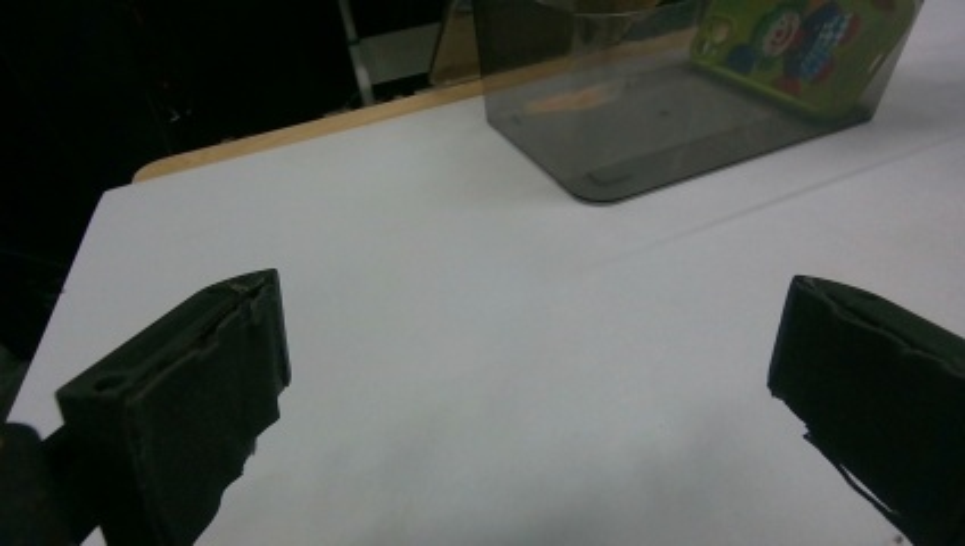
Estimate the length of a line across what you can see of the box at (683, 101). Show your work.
True span ≈ 25.2 cm
Opposite edges: (485, 101), (877, 101)
Span in pixels = 877 − 485 = 392 px
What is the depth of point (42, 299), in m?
1.164
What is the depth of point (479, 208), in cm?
29.0
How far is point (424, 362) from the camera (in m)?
0.204
